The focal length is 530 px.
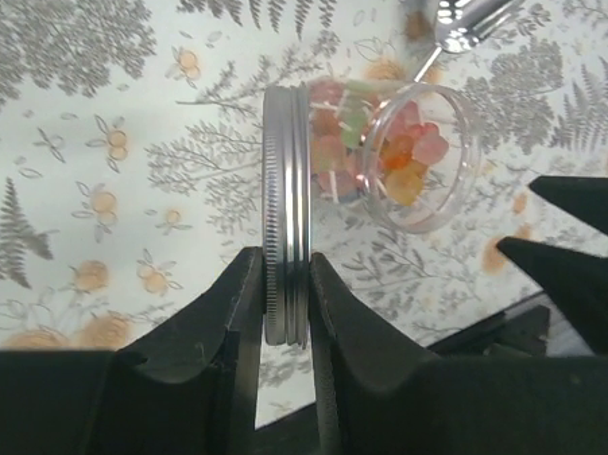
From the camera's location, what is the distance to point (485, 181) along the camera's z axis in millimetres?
479

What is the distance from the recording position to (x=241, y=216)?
1.134ft

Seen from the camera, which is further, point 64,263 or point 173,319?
point 64,263

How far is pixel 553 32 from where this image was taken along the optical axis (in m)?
0.48

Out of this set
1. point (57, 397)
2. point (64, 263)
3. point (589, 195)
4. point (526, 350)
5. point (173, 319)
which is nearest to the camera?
point (57, 397)

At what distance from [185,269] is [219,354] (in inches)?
10.28

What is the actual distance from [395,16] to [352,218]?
150mm

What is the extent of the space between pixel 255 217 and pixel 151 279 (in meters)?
0.08

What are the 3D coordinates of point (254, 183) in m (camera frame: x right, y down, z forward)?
(-0.033, -0.029, 0.345)

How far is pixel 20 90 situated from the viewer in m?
0.26

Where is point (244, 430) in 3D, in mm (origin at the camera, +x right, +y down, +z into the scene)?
(-11, 36, 96)

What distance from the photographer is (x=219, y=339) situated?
8.6cm

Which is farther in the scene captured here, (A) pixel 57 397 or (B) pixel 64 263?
(B) pixel 64 263

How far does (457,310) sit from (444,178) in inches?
8.19

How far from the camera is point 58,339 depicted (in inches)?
11.78

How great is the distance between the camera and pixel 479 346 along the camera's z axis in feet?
1.73

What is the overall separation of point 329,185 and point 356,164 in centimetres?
2.1

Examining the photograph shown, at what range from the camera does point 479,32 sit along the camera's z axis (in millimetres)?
376

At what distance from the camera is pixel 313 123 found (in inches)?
12.80

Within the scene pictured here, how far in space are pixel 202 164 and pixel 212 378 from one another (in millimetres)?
269

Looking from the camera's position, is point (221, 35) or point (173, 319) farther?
point (221, 35)

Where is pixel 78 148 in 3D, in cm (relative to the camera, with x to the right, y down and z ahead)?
(-12.1, -4.2, 27.8)

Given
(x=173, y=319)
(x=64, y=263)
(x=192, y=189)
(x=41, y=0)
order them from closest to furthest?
(x=173, y=319) → (x=41, y=0) → (x=64, y=263) → (x=192, y=189)
